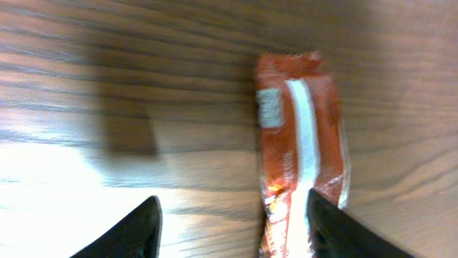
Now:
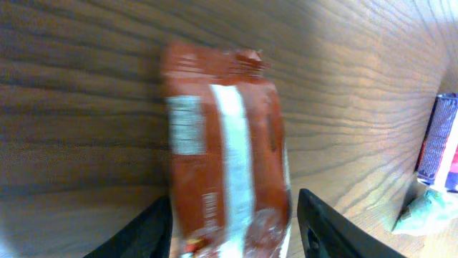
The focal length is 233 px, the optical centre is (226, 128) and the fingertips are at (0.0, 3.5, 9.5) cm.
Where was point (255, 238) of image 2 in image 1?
[321, 186]
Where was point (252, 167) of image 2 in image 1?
[316, 136]
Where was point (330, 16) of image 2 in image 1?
[383, 11]
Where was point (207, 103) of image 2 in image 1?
[283, 93]
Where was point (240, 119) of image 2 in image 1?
[306, 103]
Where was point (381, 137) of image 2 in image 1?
[451, 119]
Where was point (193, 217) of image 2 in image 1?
[275, 169]
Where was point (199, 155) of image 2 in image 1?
[278, 128]
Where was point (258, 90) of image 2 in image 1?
[318, 82]
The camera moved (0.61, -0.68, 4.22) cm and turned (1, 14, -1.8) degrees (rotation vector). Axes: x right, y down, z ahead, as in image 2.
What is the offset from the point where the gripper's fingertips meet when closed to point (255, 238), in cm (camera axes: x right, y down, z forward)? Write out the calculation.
Same point in image 1: (321, 186)
Lens distortion: small
Without the rotation = (321, 186) rotated by (-1, -14, 1.8) degrees = (258, 188)
Parallax in y = 188 - 238 = -50 px
Pixels from centre = 188 - 128 = 60 px
Depth = (focal length * move down - pixels from centre * move ahead) / parallax = (233 * (-0.68) - 60 * 4.22) / (-50) = (-158.44 - 253.2) / (-50) = -411.64 / (-50) = 8.2 cm
Right of the camera = (x - centre x) * depth / focal length = (255 - 226) * 8.2 / 233 = 1.0 cm
Down from the camera = (y - centre y) * depth / focal length = (238 - 128) * 8.2 / 233 = 3.9 cm
Offset = (right, down, depth) - fingertips = (1.0, 3.9, 8.2) - (0.0, 3.5, 9.5) = (1.0, 0.4, -1.3) cm
If I closed now, would that point be between the fingertips? yes
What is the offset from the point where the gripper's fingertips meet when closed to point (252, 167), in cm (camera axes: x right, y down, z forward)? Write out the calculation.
Same point in image 1: (316, 136)
Lens distortion: small
Without the rotation = (316, 136) rotated by (-1, -14, 1.8) degrees = (255, 141)
Parallax in y = 141 - 167 = -26 px
Pixels from centre = 141 - 128 = 13 px
Depth = (focal length * move down - pixels from centre * move ahead) / parallax = (233 * (-0.68) - 13 * 4.22) / (-26) = (-158.44 - 54.86) / (-26) = -213.3 / (-26) = 8.2 cm
Right of the camera = (x - centre x) * depth / focal length = (252 - 226) * 8.2 / 233 = 0.9 cm
Down from the camera = (y - centre y) * depth / focal length = (167 - 128) * 8.2 / 233 = 1.4 cm
Offset = (right, down, depth) - fingertips = (0.9, 1.4, 8.2) - (0.0, 3.5, 9.5) = (0.9, -2.1, -1.3) cm
If I closed now, would that point be between the fingertips? no
